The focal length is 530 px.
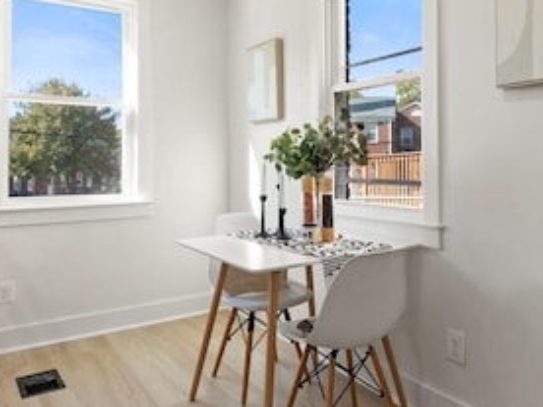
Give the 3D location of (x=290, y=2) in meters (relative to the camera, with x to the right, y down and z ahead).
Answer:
(0.13, -1.22, 3.14)

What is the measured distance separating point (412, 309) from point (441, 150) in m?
0.73

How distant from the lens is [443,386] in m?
2.24

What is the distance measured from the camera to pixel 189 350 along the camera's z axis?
127 inches

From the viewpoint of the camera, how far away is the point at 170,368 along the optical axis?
2.99 metres

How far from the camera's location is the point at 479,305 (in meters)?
2.04

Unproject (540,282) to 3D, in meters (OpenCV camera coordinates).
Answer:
(0.95, 0.27, 1.81)

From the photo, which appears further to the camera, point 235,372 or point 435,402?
point 235,372

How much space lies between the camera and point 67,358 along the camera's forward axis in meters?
3.22

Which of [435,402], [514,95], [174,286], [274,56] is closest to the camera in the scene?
[514,95]

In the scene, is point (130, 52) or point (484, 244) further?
point (130, 52)

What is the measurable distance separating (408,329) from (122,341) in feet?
6.08

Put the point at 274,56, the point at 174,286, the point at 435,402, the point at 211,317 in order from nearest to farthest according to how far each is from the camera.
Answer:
the point at 435,402 → the point at 211,317 → the point at 274,56 → the point at 174,286

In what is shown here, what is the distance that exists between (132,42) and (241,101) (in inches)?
32.1

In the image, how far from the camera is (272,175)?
3479 millimetres

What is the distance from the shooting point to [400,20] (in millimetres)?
2482

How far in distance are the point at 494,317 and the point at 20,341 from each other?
2.72m

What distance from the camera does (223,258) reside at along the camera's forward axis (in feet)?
7.00

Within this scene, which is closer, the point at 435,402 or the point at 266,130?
the point at 435,402

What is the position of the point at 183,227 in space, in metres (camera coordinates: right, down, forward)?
(-0.59, 0.15, 3.88)

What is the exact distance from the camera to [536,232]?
70.9 inches

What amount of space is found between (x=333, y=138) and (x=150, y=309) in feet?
6.52

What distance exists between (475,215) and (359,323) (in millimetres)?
631
